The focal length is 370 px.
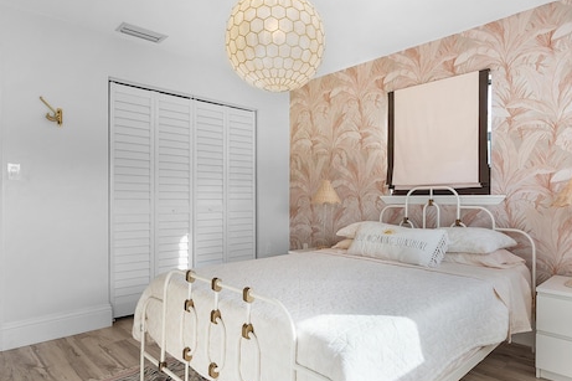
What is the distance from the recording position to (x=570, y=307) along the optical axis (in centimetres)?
206

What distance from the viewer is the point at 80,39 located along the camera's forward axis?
3.39m

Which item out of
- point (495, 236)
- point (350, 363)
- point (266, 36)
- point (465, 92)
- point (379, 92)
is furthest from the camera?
point (379, 92)

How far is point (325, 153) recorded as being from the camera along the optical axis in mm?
4311

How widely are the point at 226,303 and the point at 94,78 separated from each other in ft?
8.85

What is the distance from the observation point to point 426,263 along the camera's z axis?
2.47 m

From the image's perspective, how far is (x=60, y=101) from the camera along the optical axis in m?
3.28

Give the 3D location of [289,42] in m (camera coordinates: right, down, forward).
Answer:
(0.03, -0.71, 1.83)

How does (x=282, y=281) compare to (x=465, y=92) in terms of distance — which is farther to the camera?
(x=465, y=92)

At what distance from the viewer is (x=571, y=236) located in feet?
8.20

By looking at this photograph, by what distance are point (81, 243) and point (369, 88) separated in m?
3.09

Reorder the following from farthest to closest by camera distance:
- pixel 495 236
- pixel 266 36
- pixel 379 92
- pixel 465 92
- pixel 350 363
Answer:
pixel 379 92, pixel 465 92, pixel 495 236, pixel 266 36, pixel 350 363

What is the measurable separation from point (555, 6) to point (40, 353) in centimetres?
458

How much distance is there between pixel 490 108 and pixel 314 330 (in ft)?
8.45

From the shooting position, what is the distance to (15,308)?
9.86ft

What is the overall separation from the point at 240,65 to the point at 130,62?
7.12 feet

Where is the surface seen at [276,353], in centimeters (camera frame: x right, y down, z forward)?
(-3, 62, 139)

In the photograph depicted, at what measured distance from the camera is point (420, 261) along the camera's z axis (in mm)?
2484

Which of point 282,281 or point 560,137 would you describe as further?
point 560,137

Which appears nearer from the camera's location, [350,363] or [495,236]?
[350,363]

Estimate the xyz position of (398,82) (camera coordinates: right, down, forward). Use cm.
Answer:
(113, -106, 361)

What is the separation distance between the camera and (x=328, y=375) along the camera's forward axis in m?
1.20

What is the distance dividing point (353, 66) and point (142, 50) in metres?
2.13
